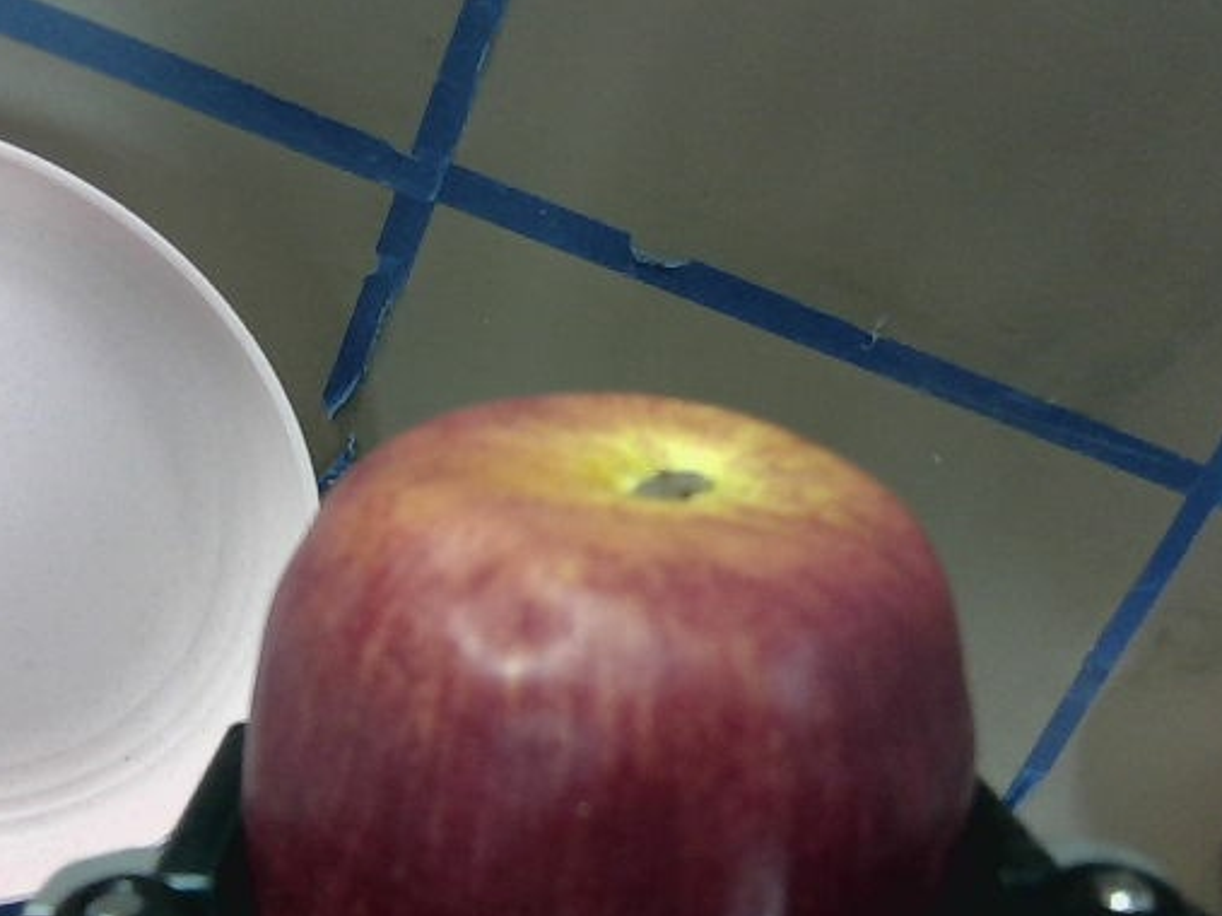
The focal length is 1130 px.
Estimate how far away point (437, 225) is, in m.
0.280
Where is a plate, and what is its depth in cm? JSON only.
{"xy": [8, 490], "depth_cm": 28.5}
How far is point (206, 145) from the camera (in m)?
0.267
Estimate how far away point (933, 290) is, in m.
0.300
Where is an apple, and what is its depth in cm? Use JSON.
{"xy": [608, 762], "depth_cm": 9.6}
